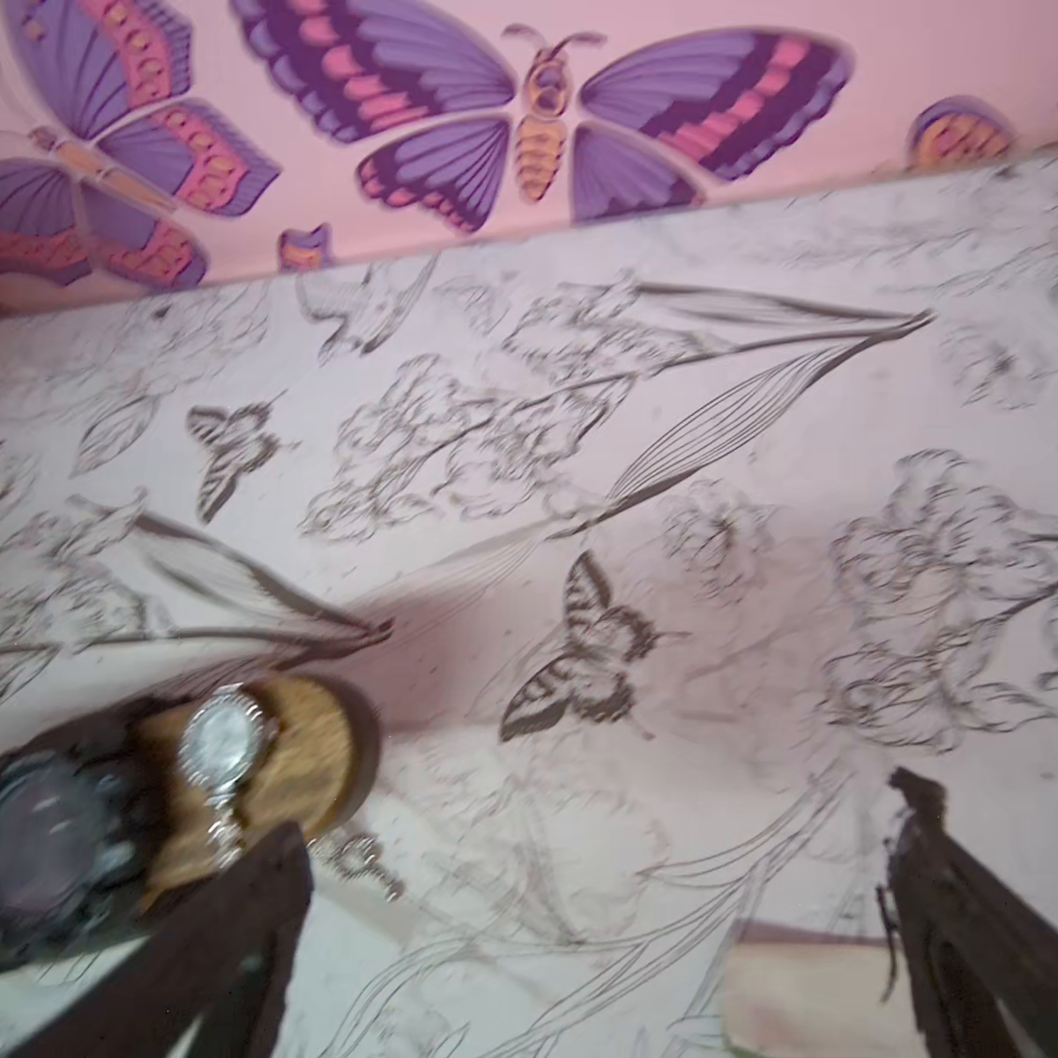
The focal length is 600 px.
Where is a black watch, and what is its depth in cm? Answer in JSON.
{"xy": [63, 835], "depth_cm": 17.2}
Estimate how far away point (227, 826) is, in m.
0.181
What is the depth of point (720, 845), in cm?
22.8
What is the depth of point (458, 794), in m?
0.252
